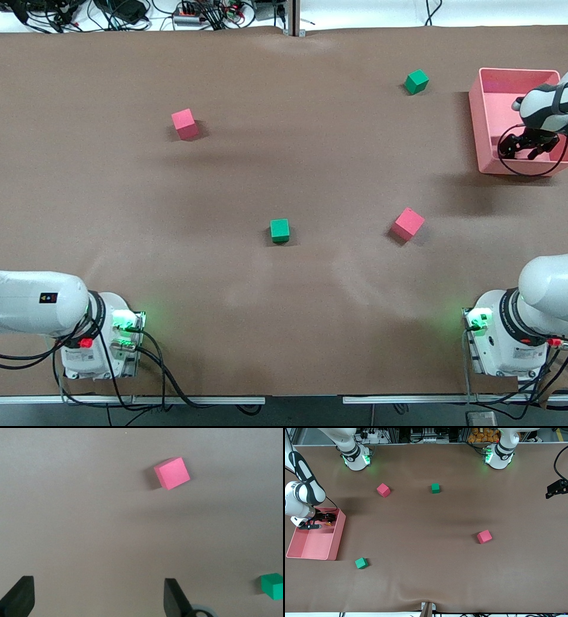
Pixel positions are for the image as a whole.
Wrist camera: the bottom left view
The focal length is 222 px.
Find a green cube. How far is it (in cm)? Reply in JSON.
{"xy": [276, 585], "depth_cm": 60.6}
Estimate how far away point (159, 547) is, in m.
0.630
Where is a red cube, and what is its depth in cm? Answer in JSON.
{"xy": [171, 474], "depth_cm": 52.8}
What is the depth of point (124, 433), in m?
0.563
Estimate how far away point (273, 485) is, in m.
0.598
